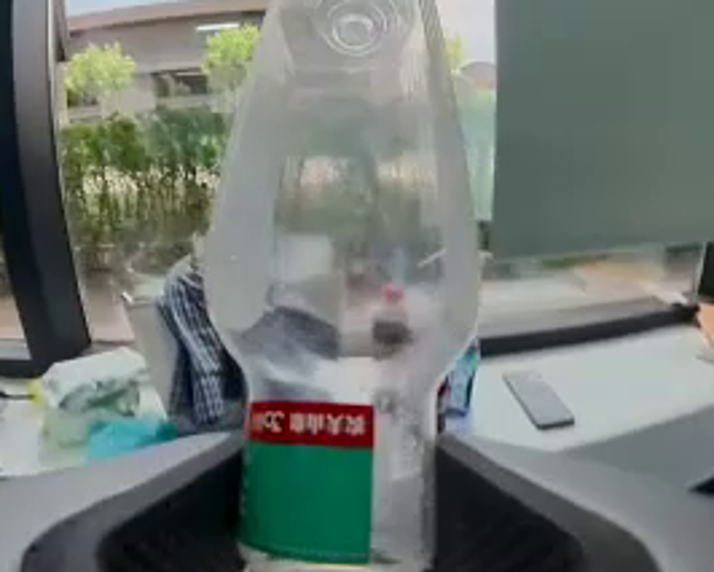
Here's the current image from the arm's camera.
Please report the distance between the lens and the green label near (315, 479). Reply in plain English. 80 millimeters or so.
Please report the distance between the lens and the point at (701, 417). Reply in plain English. 638 millimeters or so.
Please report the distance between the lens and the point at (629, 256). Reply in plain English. 950 millimeters or so.
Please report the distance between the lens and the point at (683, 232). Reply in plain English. 739 millimeters or so.
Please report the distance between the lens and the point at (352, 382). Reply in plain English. 85 millimeters or so.
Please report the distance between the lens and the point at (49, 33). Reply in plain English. 554 millimeters or so.
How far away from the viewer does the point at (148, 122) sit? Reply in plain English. Its depth is about 664 millimeters.
